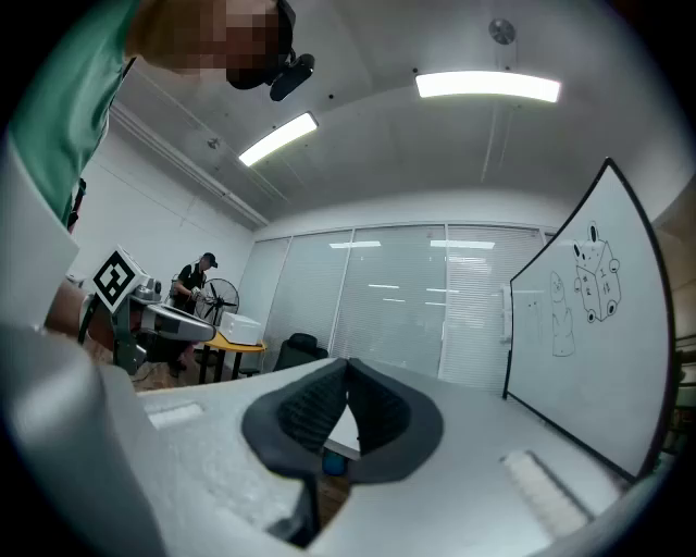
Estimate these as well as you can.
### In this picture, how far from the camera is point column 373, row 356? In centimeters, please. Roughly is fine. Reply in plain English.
The estimated depth of point column 373, row 356 from the camera is 150 cm.

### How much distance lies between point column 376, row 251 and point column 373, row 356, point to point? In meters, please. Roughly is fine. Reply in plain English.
The real-world distance between point column 376, row 251 and point column 373, row 356 is approximately 1.15 m.

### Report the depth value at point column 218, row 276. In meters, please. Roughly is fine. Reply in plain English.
Point column 218, row 276 appears at a camera distance of 2.61 m.

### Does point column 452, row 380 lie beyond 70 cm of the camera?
Yep

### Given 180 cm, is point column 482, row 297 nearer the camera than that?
Yep

